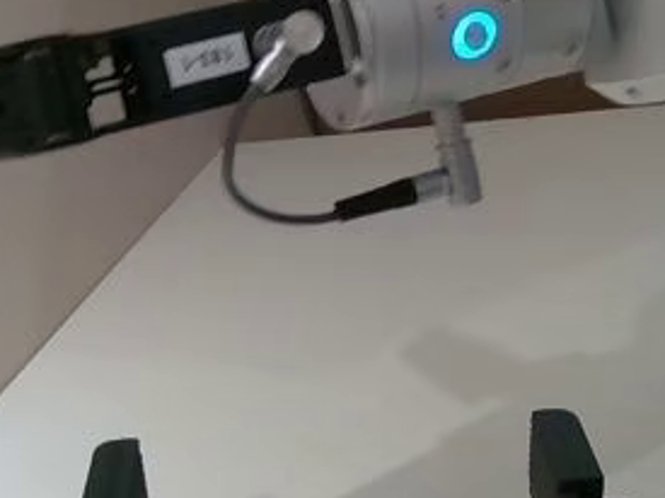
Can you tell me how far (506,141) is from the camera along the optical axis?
632 millimetres

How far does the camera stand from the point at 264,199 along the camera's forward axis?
2.144ft

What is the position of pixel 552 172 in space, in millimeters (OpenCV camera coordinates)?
(133, -47, 582)

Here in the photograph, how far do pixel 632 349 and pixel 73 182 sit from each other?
366 mm

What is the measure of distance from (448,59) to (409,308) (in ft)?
0.929

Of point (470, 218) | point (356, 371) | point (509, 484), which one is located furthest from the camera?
point (470, 218)

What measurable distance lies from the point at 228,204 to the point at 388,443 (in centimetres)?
27.9

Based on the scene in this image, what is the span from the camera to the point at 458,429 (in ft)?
1.418

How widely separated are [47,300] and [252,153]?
19.6 cm

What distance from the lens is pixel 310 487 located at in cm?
43.7

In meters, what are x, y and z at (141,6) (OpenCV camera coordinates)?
(-0.138, -0.175, 0.670)

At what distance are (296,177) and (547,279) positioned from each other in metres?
0.224

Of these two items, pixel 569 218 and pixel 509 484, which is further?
pixel 569 218

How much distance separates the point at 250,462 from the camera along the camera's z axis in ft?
1.514

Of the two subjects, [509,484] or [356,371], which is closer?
[509,484]

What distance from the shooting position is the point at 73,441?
508mm

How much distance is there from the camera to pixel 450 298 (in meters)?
0.512

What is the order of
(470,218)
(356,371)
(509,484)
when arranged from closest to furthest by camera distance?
1. (509,484)
2. (356,371)
3. (470,218)

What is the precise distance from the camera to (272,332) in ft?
1.761

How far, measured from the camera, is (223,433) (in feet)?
1.581

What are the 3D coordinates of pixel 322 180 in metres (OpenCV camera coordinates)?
(-0.007, -0.048, 0.652)

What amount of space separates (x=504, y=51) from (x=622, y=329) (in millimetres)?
236
